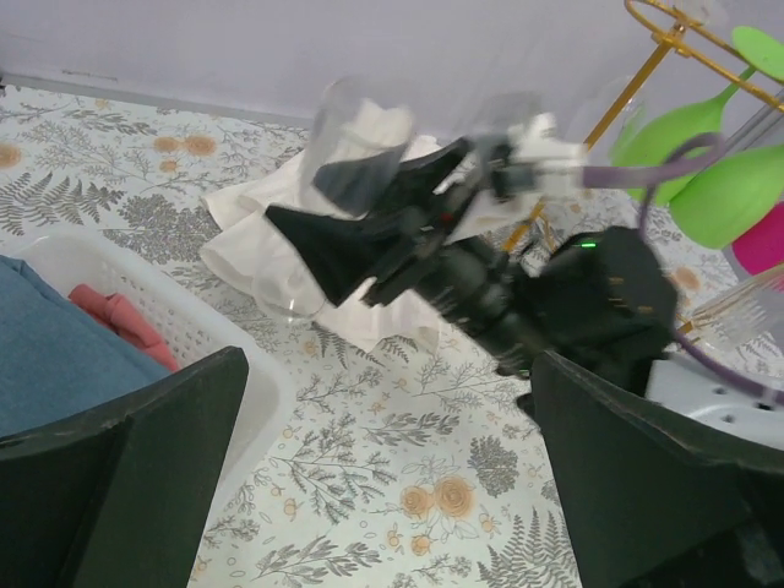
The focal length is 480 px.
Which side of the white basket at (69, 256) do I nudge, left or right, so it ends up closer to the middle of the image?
left

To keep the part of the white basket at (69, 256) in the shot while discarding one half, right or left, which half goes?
right

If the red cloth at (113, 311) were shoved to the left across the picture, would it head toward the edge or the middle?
the edge

